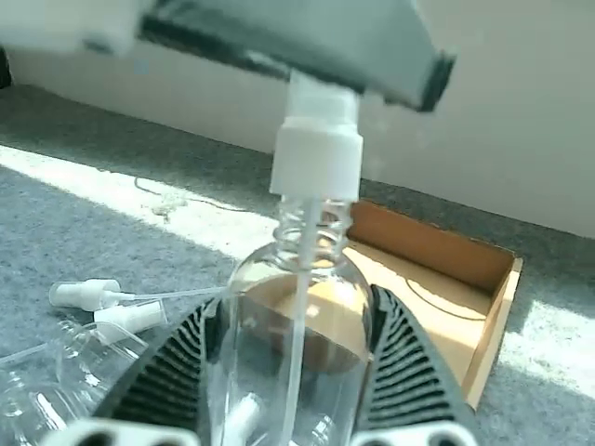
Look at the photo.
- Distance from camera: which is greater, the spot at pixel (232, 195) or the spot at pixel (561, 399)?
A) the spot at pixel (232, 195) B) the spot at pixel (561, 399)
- A)
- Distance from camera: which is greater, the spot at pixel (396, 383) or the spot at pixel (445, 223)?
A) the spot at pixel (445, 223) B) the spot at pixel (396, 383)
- A)
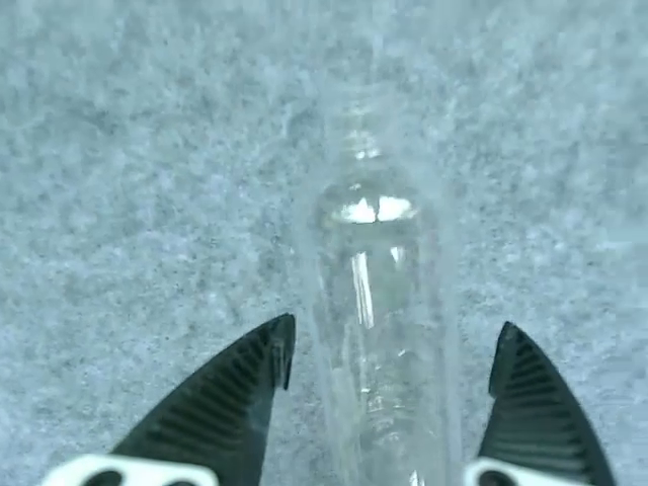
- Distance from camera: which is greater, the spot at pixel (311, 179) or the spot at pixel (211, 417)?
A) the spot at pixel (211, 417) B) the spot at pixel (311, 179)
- B)
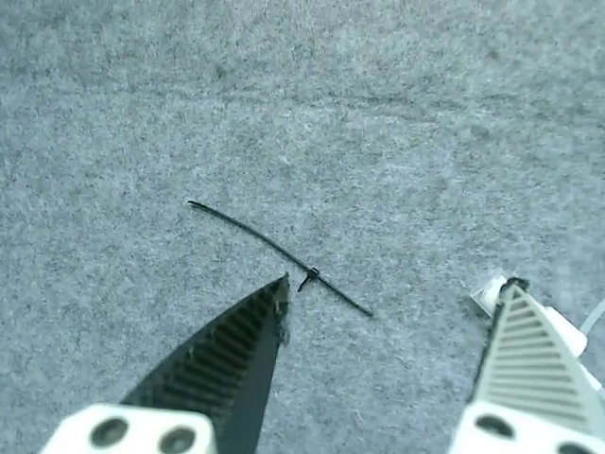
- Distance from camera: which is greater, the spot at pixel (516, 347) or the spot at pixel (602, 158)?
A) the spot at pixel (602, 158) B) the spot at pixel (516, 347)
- A)
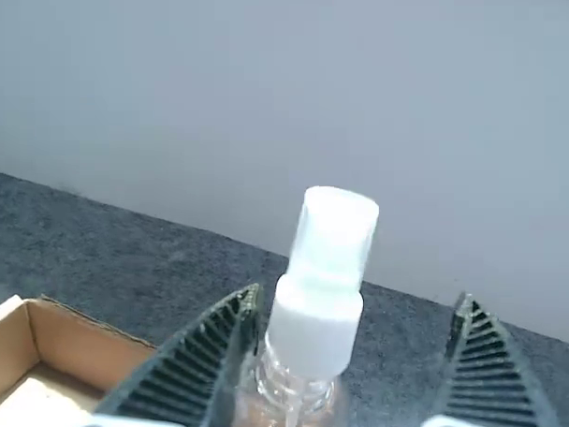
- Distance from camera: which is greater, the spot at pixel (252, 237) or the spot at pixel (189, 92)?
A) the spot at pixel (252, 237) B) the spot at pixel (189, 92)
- A)
